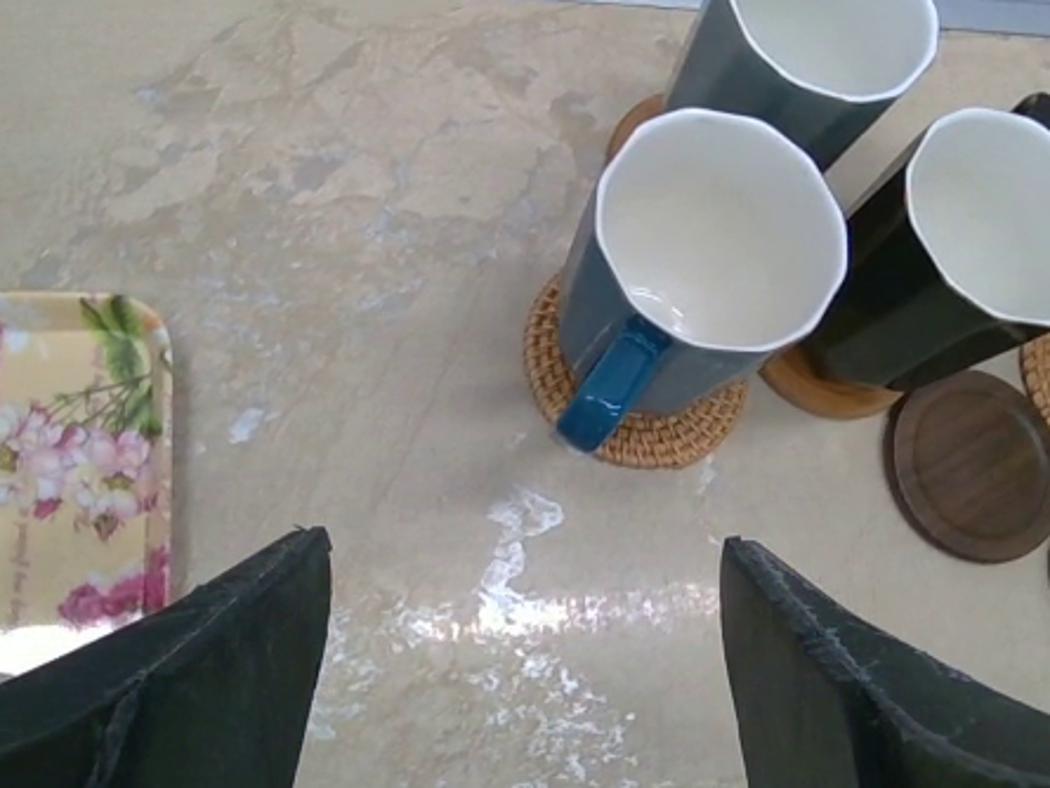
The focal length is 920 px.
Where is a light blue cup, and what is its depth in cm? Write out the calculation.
Position in the image: (709, 255)
Endpoints: (614, 161), (730, 377)
Size in pixels = sqrt((730 - 614)^2 + (377 - 161)^2) = 245 px
Physical size: about 7.6 cm
Depth = focal length * physical size / size in pixels = 920 * 7.6 / 245 = 28.5 cm
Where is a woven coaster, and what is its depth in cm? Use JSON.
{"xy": [1048, 362], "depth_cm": 44.1}
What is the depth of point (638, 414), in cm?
38.4
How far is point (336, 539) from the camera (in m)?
0.35
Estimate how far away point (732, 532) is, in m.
0.39
